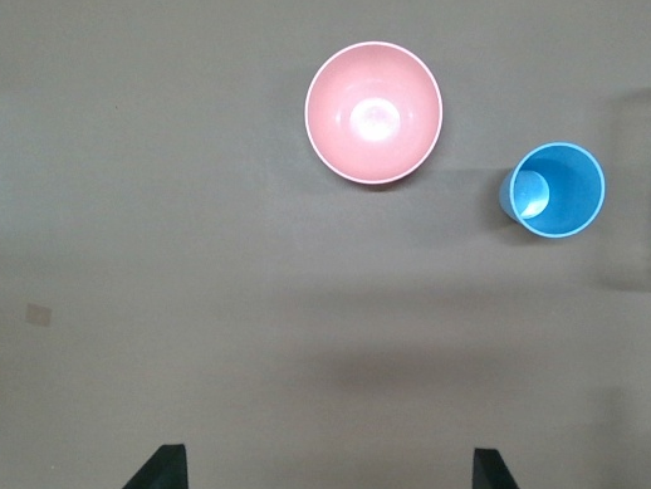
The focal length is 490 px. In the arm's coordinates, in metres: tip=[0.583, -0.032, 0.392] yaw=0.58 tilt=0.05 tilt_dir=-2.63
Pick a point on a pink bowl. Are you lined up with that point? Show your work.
Pink bowl: pixel (372, 106)
Where the gripper would land: (371, 294)
Offset right in the picture ≈ 0.004 m
Offset up in the picture ≈ 0.204 m
Picture right, in the arm's axes = (cos(yaw), sin(yaw)) = (cos(0.58), sin(0.58)) = (0.836, 0.548)
Picture up, in the arm's axes = (-sin(yaw), cos(yaw)) = (-0.548, 0.836)
Move = offset right × picture right + offset up × picture up = 0.004 × (0.836, 0.548) + 0.204 × (-0.548, 0.836) = (-0.108, 0.173) m
Target = tip + move = (0.583, -0.032) + (-0.108, 0.173) = (0.475, 0.141) m
Length of the move = √((-0.108)² + 0.173²) = 0.204 m
Lined up (within 0.02 m)? 0.204 ≥ 0.02, so no
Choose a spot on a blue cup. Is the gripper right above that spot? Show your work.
Blue cup: pixel (554, 190)
Where the gripper would land: (371, 294)
Offset right in the picture ≈ 0.197 m
Offset up in the picture ≈ 0.113 m
Picture right, in the arm's axes = (cos(yaw), sin(yaw)) = (cos(0.58), sin(0.58)) = (0.836, 0.548)
Picture up, in the arm's axes = (-sin(yaw), cos(yaw)) = (-0.548, 0.836)
Move = offset right × picture right + offset up × picture up = 0.197 × (0.836, 0.548) + 0.113 × (-0.548, 0.836) = (0.103, 0.202) m
Target = tip + move = (0.583, -0.032) + (0.103, 0.202) = (0.686, 0.170) m
Length of the move = √(0.103² + 0.202²) = 0.227 m
Lined up (within 0.02 m)? 0.227 ≥ 0.02, so no
